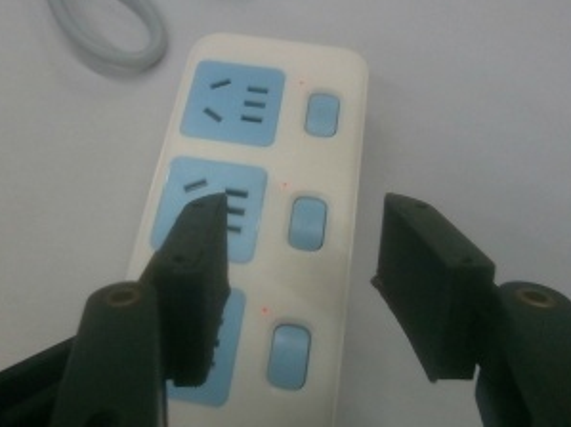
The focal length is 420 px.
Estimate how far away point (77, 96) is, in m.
0.189
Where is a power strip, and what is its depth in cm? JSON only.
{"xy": [262, 145], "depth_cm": 14.7}
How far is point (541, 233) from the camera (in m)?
0.167
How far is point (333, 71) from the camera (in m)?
0.159
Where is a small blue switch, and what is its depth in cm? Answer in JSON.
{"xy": [287, 370], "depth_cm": 12.2}
